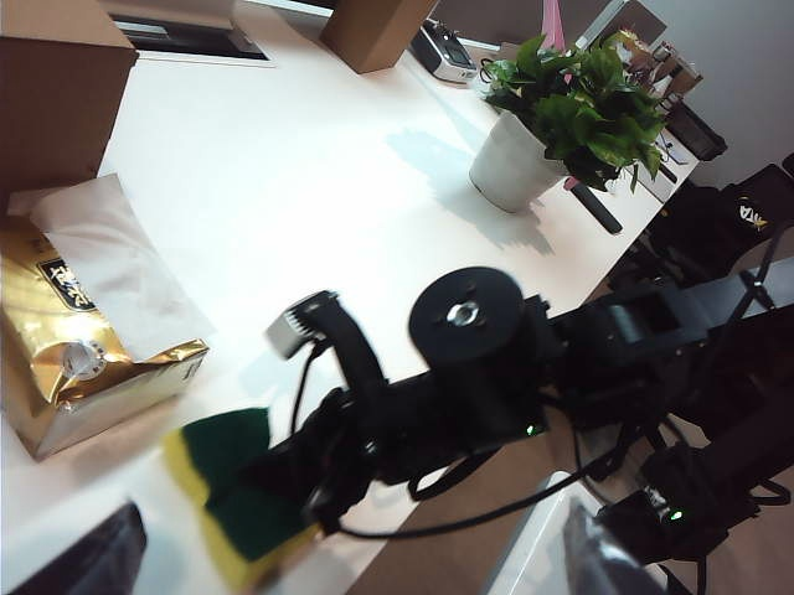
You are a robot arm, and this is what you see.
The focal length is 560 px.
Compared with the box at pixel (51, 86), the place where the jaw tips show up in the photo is lower.
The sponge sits 29 centimetres from the gripper's fingertips.
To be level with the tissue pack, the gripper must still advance 19 centimetres.
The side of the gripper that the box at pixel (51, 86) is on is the left.
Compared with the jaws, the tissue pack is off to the left.
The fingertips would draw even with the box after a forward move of 25 centimetres.
